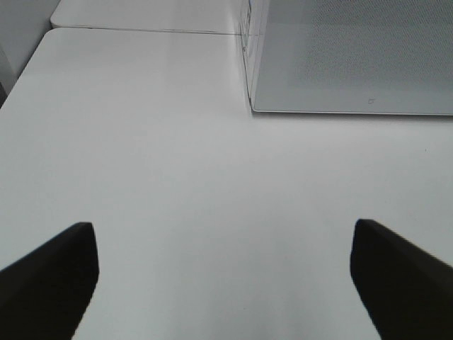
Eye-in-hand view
Query: How far does the white box microwave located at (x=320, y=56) sit from the gripper fingertips? Measure in centimetres.
Result: 38.7 centimeters
